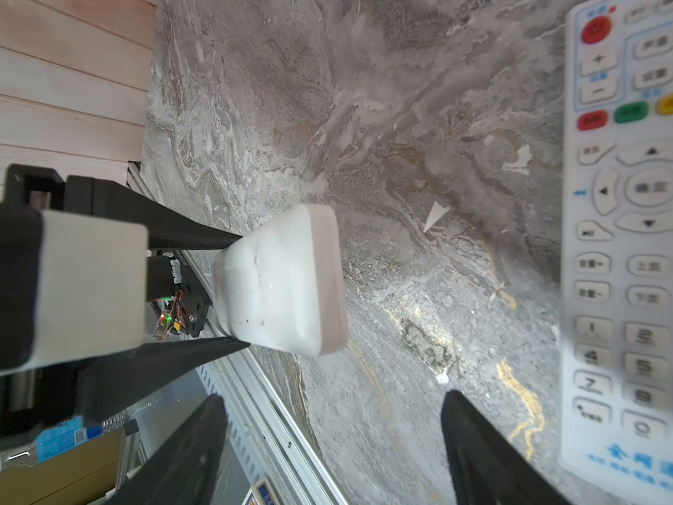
How far are you from the white remote at (x=656, y=346)? Measure from the fingertips.
A) 7.7 centimetres B) 5.1 centimetres C) 3.4 centimetres D) 11.8 centimetres
D
